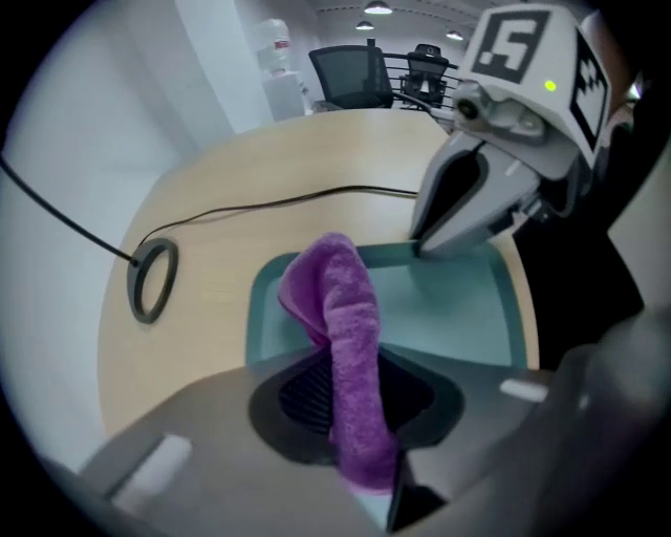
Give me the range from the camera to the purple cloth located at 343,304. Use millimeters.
Roughly 97 mm.
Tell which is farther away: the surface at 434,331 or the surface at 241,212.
The surface at 241,212.
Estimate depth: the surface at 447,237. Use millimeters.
I'd say 101 mm.
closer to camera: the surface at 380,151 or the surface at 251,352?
The surface at 251,352, it seems.
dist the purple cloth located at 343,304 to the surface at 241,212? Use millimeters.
About 196 mm apart.
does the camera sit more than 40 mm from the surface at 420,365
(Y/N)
Y.
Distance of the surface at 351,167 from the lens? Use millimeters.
203 mm or so.
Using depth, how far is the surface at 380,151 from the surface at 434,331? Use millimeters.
Around 256 mm, point to point.
